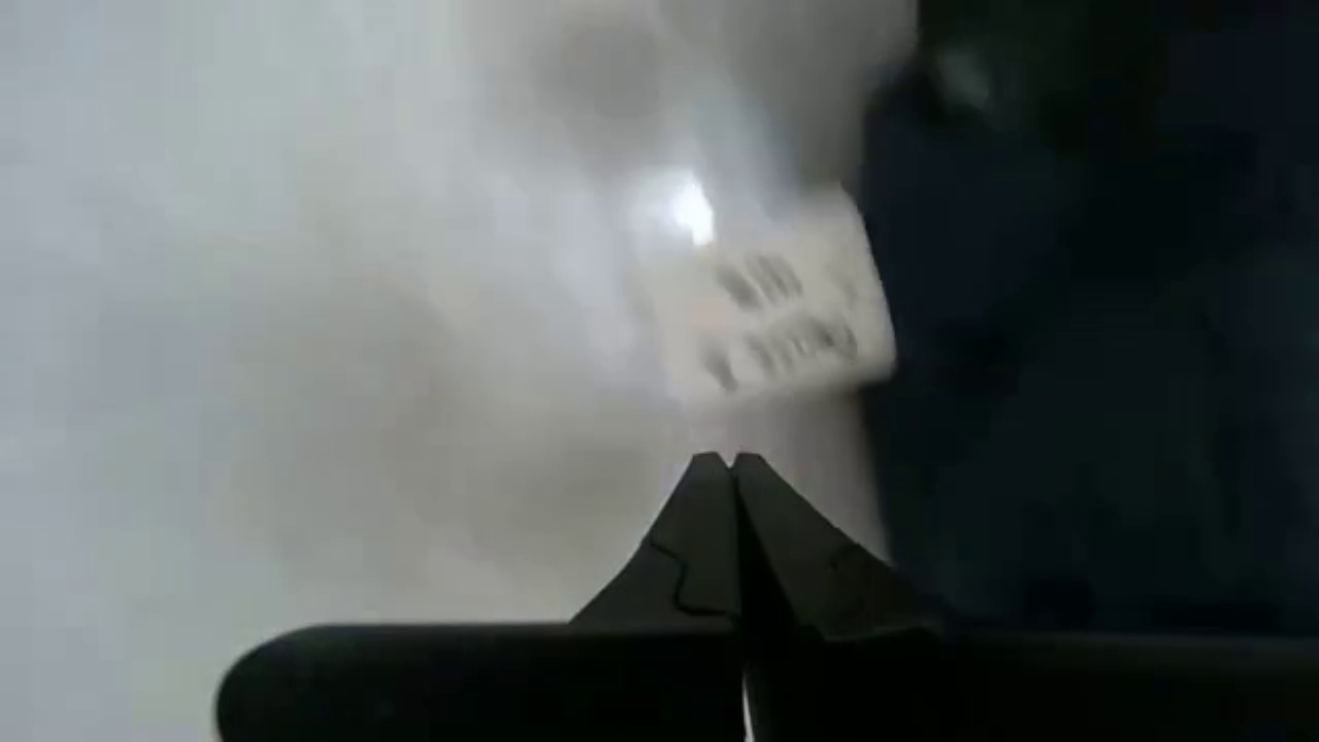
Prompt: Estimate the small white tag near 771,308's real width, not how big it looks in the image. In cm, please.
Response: about 3.7 centimetres

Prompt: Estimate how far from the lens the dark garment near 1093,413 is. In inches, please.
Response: about 5.7 inches

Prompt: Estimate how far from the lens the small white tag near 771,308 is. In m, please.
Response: about 0.152 metres

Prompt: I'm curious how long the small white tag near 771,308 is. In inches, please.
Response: about 2.1 inches

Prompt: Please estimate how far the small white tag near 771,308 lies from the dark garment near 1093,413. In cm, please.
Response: about 7.4 centimetres

